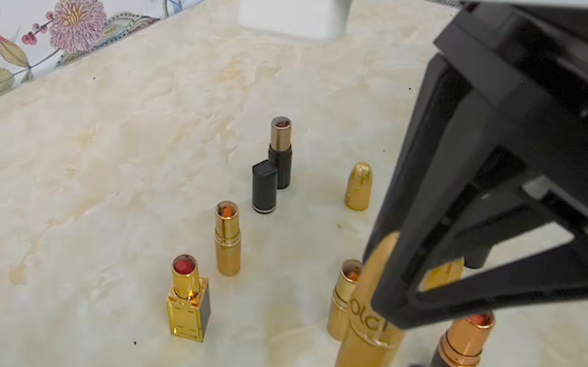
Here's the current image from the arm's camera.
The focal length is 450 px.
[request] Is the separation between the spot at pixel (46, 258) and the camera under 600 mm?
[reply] yes
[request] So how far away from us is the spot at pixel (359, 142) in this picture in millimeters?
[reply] 476 mm
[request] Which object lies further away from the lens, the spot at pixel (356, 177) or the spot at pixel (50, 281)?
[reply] the spot at pixel (356, 177)
